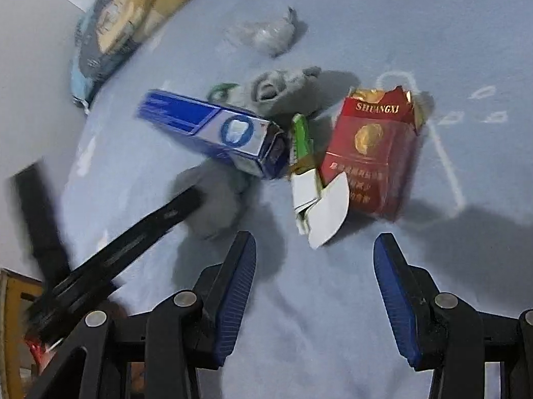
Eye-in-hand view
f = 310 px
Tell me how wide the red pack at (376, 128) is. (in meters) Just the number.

0.058

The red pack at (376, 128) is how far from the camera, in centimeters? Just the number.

20.3

